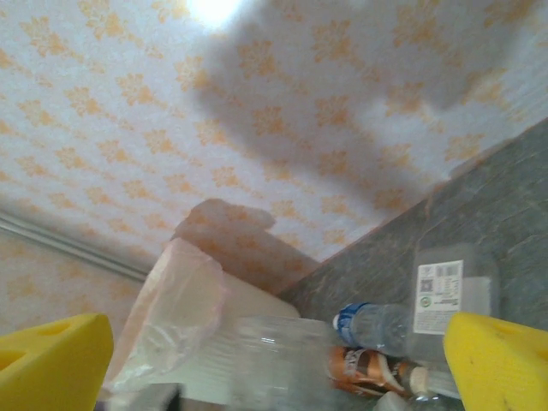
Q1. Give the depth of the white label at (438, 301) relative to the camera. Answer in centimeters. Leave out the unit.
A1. 38.5

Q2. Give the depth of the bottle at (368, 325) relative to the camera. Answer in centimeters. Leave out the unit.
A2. 44.1

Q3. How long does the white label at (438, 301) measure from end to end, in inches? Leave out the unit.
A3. 3.3

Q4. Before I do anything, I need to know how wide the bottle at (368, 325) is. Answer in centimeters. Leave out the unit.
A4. 5.8

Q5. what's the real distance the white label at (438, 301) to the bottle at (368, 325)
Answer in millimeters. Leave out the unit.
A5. 99

